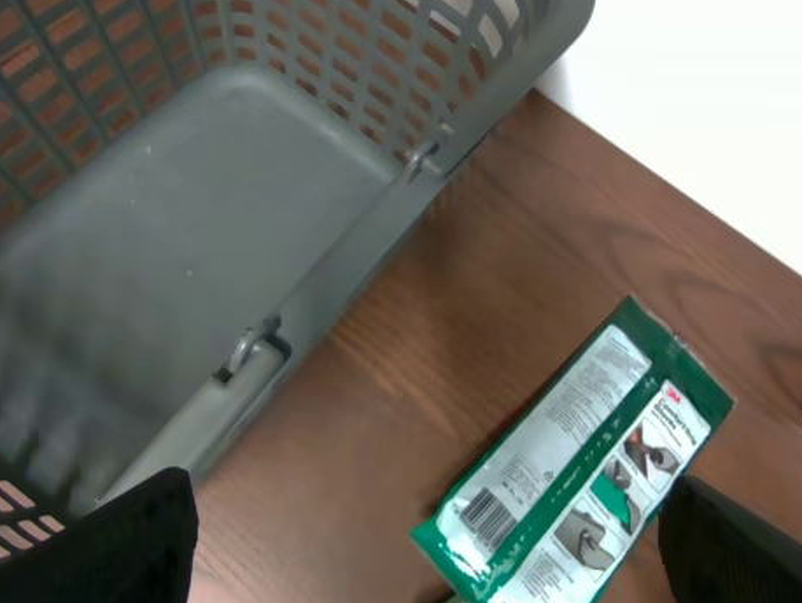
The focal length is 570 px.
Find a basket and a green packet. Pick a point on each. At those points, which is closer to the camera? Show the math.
Basket: pixel (239, 128), depth ≈ 50.9 cm
Green packet: pixel (533, 530), depth ≈ 42.5 cm
Depths: 42.5 < 50.9
Closer: green packet
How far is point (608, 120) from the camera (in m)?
0.58
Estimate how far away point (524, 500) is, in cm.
43.2
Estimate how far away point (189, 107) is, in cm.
49.6
